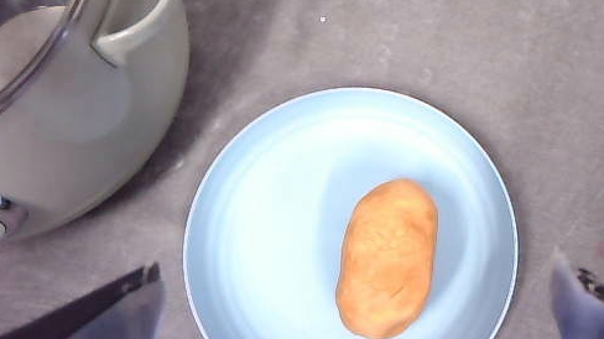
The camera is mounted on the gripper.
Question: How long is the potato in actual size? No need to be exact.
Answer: Roughly 9 centimeters

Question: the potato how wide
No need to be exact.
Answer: Roughly 5 centimeters

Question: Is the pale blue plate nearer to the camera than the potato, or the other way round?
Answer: The potato

